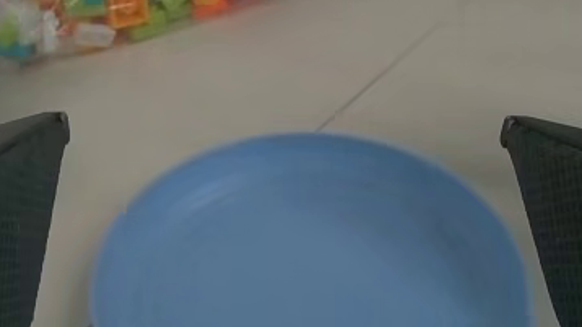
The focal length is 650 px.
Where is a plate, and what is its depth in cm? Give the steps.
Location: (312, 301)
Edge pixels: (91, 303), (529, 303)
Apparent size = 529 − 91 = 438 px
Physical size ≈ 18.8 cm
Depth = focal length × physical size ÷ apparent size = 650 × 18.8 ÷ 438 = 27.9 cm
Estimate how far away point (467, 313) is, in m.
0.284
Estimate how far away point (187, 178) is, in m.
0.366
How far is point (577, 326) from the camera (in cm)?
8.2
